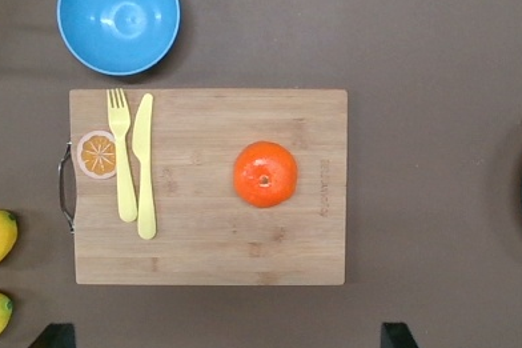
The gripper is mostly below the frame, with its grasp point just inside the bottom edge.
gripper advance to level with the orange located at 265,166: 39.5 centimeters.
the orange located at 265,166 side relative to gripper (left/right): Right.
